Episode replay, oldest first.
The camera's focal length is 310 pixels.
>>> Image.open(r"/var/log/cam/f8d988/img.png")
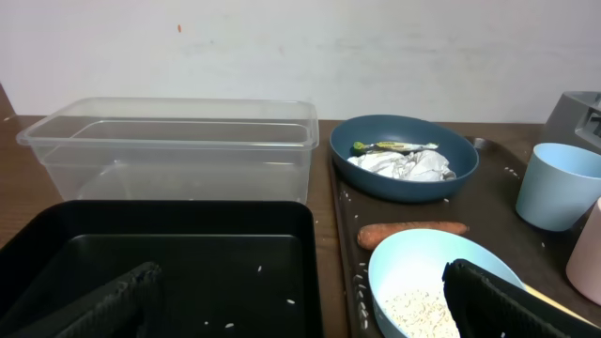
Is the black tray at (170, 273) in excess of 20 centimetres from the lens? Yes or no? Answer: yes
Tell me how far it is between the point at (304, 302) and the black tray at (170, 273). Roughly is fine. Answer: The distance is about 13 centimetres.
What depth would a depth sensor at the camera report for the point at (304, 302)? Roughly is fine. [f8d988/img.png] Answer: About 27 centimetres.
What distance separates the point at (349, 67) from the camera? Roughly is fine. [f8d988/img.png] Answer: Its depth is about 57 centimetres.
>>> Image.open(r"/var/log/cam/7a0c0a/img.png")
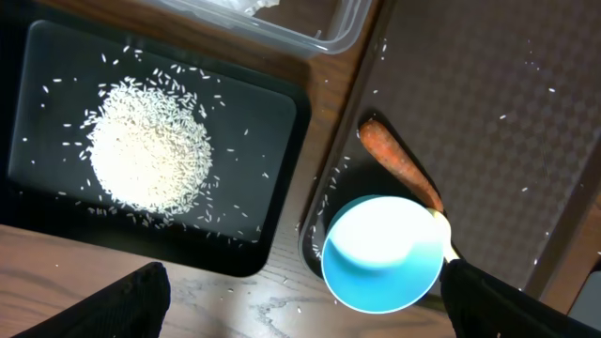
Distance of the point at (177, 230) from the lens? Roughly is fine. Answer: Maybe 31 centimetres.
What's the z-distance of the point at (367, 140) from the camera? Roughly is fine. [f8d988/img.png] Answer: Somewhere near 50 centimetres.
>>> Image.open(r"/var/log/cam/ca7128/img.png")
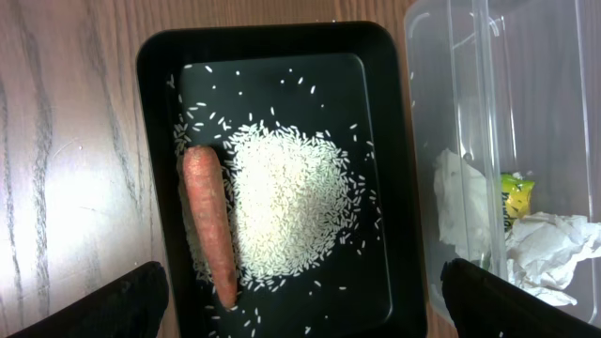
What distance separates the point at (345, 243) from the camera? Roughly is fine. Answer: Its depth is about 27 centimetres.
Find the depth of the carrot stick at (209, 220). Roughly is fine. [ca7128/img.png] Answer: Close to 22 centimetres.
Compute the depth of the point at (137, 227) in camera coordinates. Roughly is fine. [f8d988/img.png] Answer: The depth is 33 centimetres.
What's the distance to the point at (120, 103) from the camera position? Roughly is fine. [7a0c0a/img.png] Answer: The camera is 28 centimetres from the point at (120, 103).
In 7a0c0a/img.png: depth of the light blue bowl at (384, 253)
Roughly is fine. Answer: The camera is 33 centimetres from the light blue bowl at (384, 253).
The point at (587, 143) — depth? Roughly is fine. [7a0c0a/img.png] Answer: About 33 centimetres.
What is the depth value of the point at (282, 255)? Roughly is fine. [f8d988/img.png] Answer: That's 31 centimetres.
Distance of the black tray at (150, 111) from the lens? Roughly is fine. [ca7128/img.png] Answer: Close to 21 centimetres.
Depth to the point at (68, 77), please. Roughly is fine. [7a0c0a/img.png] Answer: Its depth is about 28 centimetres.
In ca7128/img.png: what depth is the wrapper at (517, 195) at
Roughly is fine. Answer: Roughly 30 centimetres.
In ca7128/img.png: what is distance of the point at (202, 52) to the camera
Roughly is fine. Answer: Roughly 23 centimetres.
